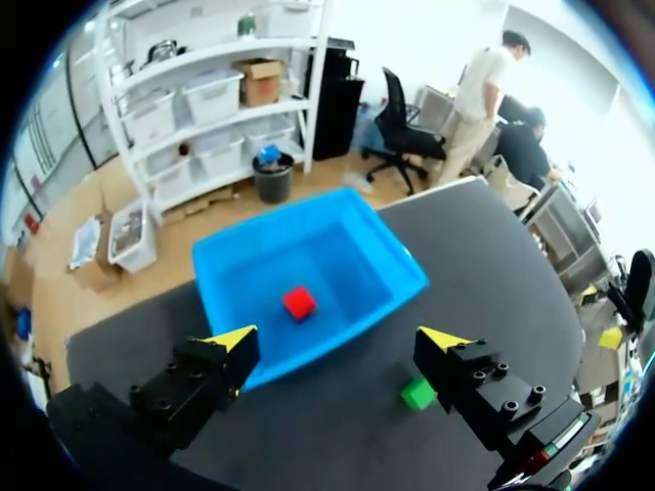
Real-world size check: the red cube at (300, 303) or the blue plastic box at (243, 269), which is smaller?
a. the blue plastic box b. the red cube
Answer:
b. the red cube
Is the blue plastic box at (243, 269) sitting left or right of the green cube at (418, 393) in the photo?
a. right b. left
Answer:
b. left
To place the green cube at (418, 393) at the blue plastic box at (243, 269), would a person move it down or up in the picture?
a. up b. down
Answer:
a. up
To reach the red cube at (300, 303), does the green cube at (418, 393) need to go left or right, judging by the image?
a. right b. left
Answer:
b. left
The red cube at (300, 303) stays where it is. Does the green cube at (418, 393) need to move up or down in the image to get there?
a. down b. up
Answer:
b. up
